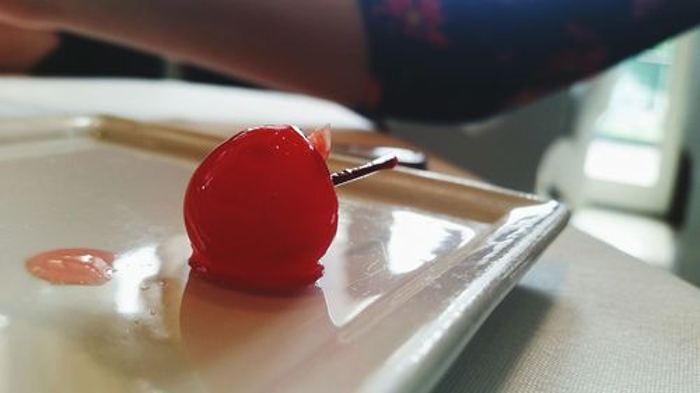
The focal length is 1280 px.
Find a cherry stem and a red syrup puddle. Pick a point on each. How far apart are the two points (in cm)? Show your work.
Cherry stem: at (364, 169), depth: about 27.1 cm
Red syrup puddle: at (72, 266), depth: about 24.2 cm
Offset in the image plane: about 5.9 cm
Depth offset = 27.1 - 24.2 = 2.9 cm
Straight-line distance = sqrt(offset in the image plane^2 + depth offset^2) = sqrt(5.9^2 + 2.9^2) = 6.6 cm
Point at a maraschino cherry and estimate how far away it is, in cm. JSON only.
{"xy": [263, 210], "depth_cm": 24.5}
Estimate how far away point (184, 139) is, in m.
0.36
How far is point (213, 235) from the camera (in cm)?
24.6
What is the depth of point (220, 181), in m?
0.25
